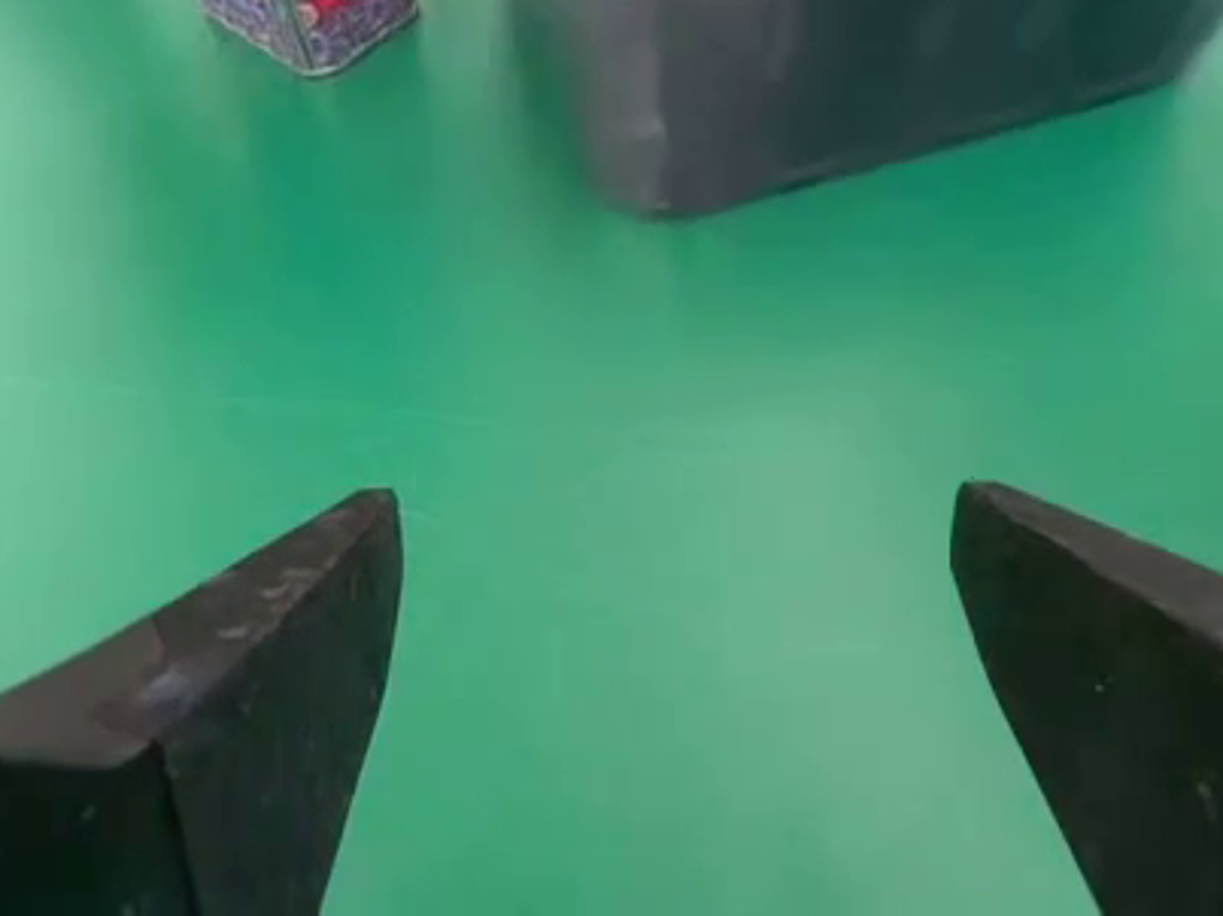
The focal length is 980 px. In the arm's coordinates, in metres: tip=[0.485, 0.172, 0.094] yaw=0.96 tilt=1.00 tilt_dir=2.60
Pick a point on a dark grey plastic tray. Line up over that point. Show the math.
Dark grey plastic tray: at (833, 40)
Spot straight below the gripper: (694, 753)
Offset right in the image ≈ 0.040 m
Offset up in the image ≈ 0.137 m
Image right, in the arm's axes = (cos(yaw), sin(yaw)) = (cos(0.96), sin(0.96)) = (0.574, 0.819)
Image up, in the arm's axes = (-sin(yaw), cos(yaw)) = (-0.819, 0.574)
Move = offset right × image right + offset up × image up = 0.040 × (0.574, 0.819) + 0.137 × (-0.819, 0.574) = (-0.089, 0.111) m
Goal = tip + move = (0.485, 0.172) + (-0.089, 0.111) = (0.396, 0.283) m
Distance to move = √((-0.089)² + 0.111²) = 0.142 m
Lined up before moving (within 0.02 m)? 0.142 ≥ 0.02, so no
